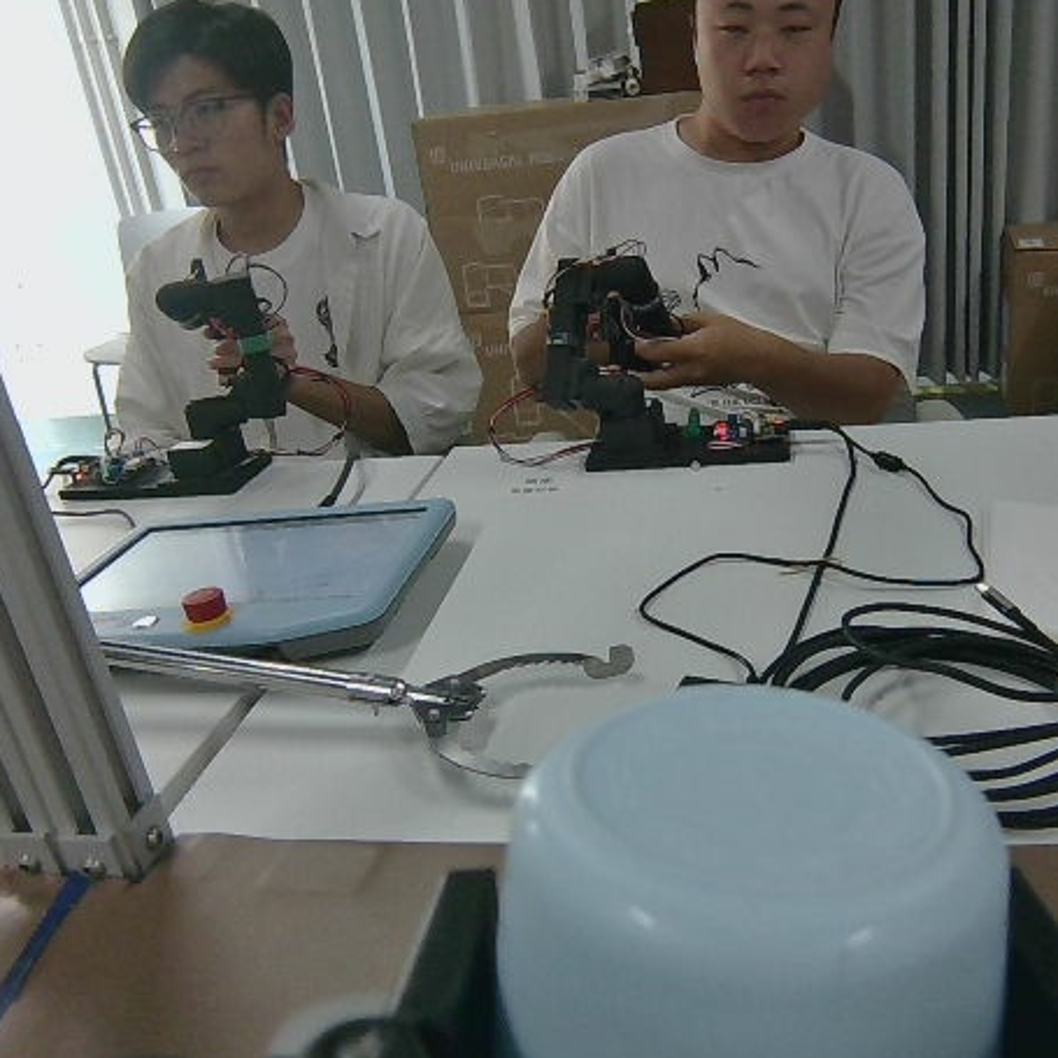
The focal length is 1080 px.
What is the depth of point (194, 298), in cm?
106.9
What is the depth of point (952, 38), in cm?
294.1
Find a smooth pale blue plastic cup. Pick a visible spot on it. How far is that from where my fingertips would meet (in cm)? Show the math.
Where the fingertips would meet: pixel (728, 919), depth ≈ 16.0 cm
Smooth pale blue plastic cup: pixel (754, 884), depth ≈ 10.9 cm
Ahead = object depth - fingertip depth = 10.9 - 16.0 = -5.1 cm
Right of the fingertips ≈ -0.1 cm
Down from the fingertips ≈ -2.2 cm
Distance = √(ahead² + right² + down²) = √((-5.1)² + (-0.1)² + (-2.2)²) = 5.6 cm
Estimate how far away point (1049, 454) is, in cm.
97.2
